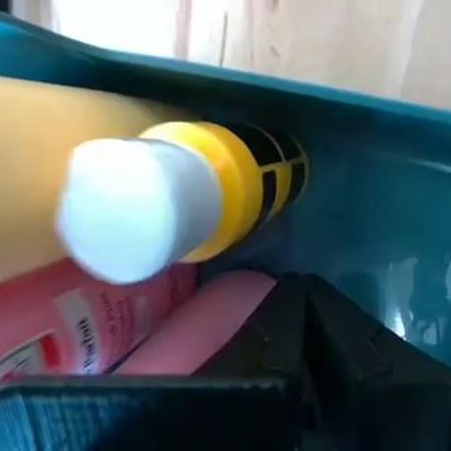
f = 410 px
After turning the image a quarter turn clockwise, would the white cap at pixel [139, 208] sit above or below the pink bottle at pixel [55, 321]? below
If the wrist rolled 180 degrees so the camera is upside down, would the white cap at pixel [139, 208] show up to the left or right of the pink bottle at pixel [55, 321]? left
